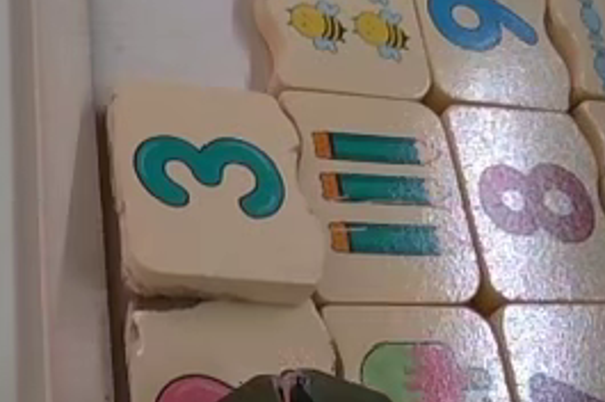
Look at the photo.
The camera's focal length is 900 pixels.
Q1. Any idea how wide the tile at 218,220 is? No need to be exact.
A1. 3 centimetres

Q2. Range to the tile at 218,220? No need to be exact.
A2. 12 centimetres

